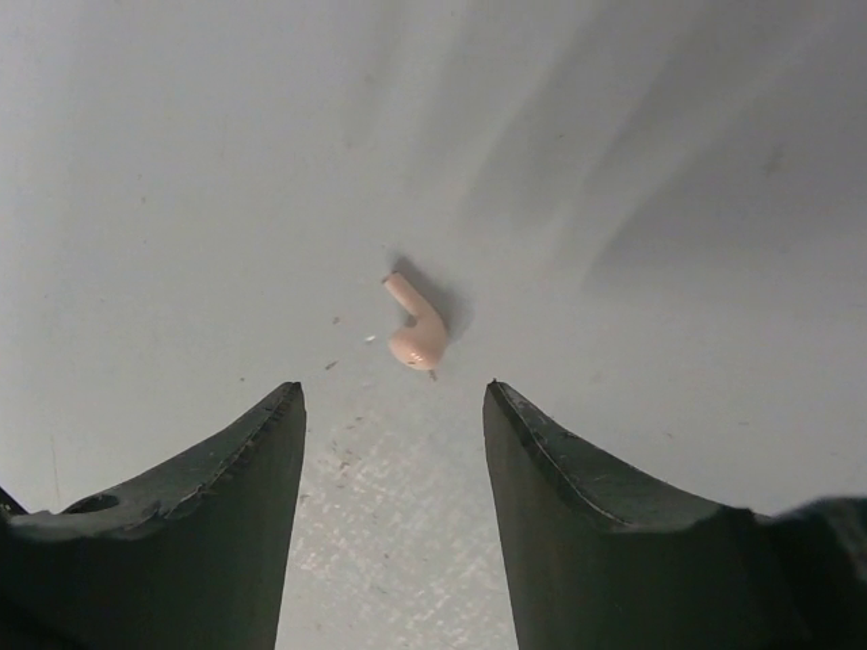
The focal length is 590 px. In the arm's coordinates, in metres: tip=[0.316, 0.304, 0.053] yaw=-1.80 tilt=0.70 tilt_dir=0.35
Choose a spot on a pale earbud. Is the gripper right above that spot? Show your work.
Pale earbud: pixel (417, 344)
Going straight down, the gripper lands at: (444, 349)
Offset right in the image ≈ -0.007 m
Offset up in the image ≈ 0.001 m
Image right, in the arm's axes = (cos(yaw), sin(yaw)) = (cos(-1.80), sin(-1.80)) = (-0.227, -0.974)
Image up, in the arm's axes = (-sin(yaw), cos(yaw)) = (0.974, -0.227)
Move = offset right · image right + offset up · image up = -0.007 · (-0.227, -0.974) + 0.001 · (0.974, -0.227) = (0.003, 0.007) m
Goal = tip + move = (0.316, 0.304) + (0.003, 0.007) = (0.319, 0.311) m
Length of the move = √(0.003² + 0.007²) = 0.008 m
Lined up (within 0.02 m)? 0.008 < 0.02, so yes
